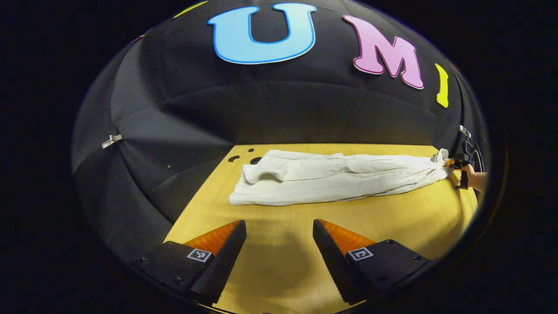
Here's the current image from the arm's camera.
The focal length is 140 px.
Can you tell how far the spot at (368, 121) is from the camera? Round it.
39cm

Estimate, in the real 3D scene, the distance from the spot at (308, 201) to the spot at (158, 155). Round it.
56cm

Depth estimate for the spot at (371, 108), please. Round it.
35cm

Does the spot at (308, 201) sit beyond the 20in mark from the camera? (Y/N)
N

